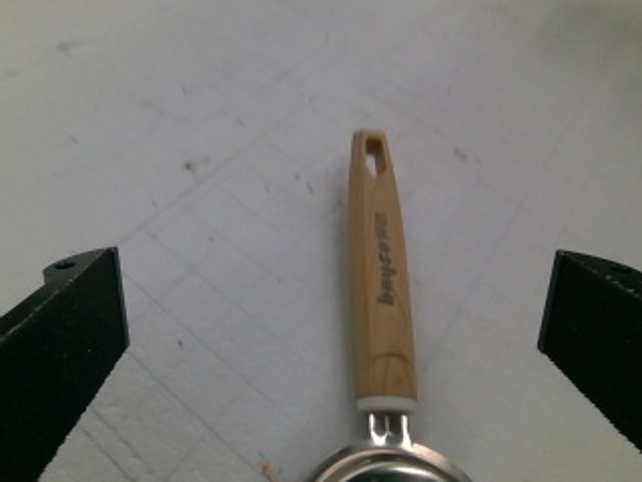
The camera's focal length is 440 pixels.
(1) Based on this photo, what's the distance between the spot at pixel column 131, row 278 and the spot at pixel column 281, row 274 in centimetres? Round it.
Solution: Just about 6 cm.
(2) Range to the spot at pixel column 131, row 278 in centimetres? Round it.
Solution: Close to 17 cm.
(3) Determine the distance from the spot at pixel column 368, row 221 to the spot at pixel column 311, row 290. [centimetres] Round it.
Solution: Best guess: 4 cm.
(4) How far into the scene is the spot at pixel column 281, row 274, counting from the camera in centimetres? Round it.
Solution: It's about 18 cm away.
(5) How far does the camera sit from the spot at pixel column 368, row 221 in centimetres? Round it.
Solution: About 18 cm.
